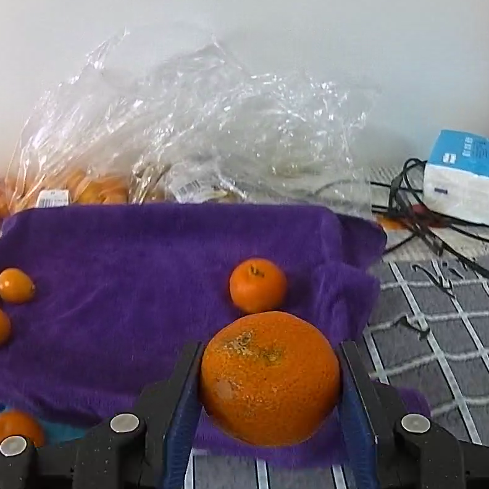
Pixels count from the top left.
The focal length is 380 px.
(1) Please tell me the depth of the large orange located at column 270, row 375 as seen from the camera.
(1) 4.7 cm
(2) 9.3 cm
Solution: 2
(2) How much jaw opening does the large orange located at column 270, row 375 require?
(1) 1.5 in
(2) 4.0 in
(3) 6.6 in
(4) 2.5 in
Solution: 1
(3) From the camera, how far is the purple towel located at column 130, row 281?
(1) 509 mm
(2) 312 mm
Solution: 2
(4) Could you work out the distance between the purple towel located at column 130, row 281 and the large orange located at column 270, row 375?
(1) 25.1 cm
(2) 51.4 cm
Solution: 1
